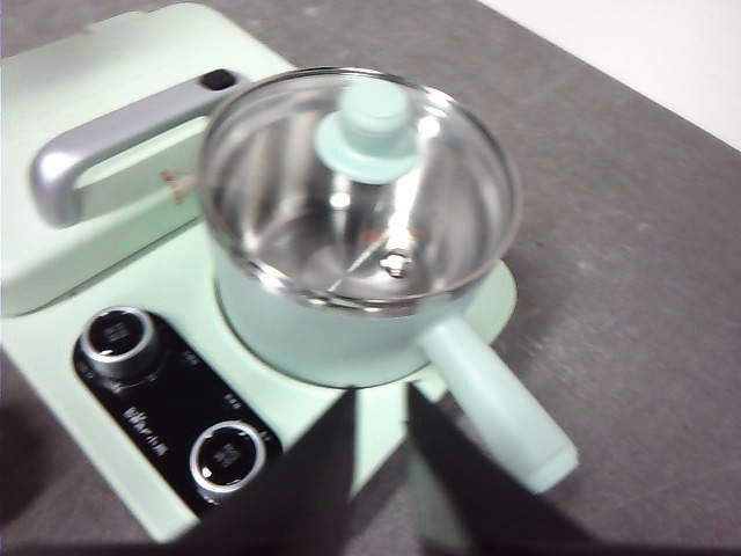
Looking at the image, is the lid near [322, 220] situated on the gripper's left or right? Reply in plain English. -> Relative to the gripper, the lid near [322, 220] is on the left.
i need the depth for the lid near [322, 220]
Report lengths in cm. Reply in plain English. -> The range from the camera to the lid near [322, 220] is 30.3 cm.
